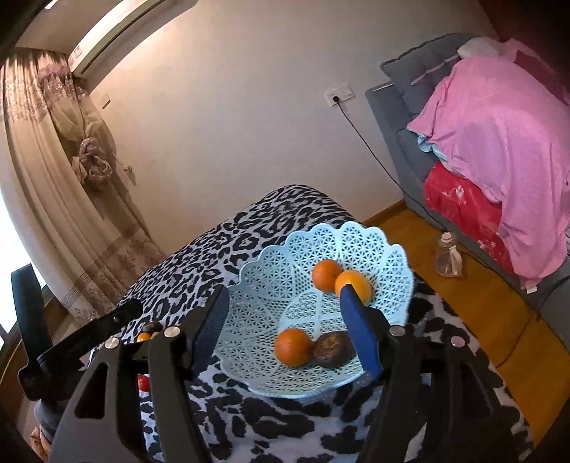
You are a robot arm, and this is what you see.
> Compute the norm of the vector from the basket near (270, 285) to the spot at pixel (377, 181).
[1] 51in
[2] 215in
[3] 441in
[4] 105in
1
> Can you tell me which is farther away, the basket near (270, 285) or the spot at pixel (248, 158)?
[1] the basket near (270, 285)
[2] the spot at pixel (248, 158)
2
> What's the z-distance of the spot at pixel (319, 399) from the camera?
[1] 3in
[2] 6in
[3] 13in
2
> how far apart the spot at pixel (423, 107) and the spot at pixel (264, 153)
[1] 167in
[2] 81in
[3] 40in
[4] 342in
3
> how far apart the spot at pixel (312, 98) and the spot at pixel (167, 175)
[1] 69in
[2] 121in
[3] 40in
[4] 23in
3
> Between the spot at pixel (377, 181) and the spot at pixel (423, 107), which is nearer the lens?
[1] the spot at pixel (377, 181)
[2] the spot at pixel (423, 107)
2
